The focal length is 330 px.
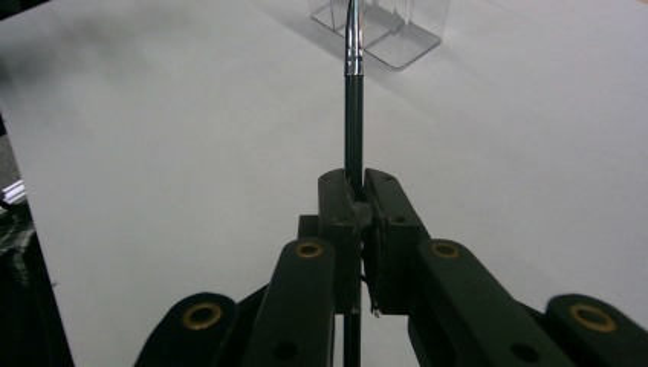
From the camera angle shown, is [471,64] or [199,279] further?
[471,64]

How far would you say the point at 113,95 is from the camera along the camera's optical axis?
31.1 centimetres

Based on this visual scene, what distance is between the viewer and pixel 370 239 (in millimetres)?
87

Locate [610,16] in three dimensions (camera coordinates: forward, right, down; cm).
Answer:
(28.5, 24.8, -14.4)

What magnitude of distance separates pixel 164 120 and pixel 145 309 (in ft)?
0.522

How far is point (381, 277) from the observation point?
0.079m

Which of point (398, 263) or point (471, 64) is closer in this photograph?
point (398, 263)

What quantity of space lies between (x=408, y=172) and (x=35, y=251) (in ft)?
1.154

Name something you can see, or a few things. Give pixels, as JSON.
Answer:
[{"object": "clear box", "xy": [381, 26]}, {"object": "pen", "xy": [353, 100]}]

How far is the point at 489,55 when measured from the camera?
27.9 centimetres

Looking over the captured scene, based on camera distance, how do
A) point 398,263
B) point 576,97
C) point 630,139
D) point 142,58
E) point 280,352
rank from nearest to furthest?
point 280,352 < point 398,263 < point 630,139 < point 576,97 < point 142,58

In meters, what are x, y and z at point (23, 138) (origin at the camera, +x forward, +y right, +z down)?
(0.295, -0.268, -0.040)

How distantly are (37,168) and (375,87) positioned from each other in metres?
0.289

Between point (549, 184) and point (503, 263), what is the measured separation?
65 mm

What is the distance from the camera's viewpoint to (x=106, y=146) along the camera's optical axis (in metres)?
0.278

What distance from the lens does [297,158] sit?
9.71 inches

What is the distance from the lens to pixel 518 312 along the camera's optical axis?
0.177 feet

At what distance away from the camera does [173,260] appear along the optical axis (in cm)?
21.6
